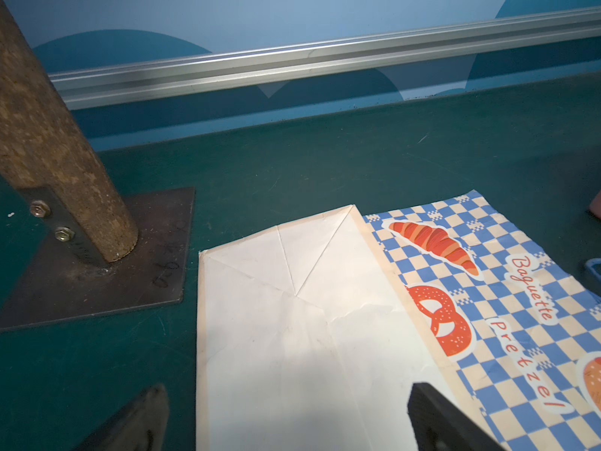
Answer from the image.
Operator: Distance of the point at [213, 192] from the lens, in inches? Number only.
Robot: 10.4
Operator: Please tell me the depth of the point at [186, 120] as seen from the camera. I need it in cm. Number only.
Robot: 34.7
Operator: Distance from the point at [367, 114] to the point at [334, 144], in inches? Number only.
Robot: 3.4
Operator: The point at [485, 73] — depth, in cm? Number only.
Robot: 43.7
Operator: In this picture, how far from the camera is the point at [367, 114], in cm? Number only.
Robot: 36.7
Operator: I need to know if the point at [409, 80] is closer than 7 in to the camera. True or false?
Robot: False.
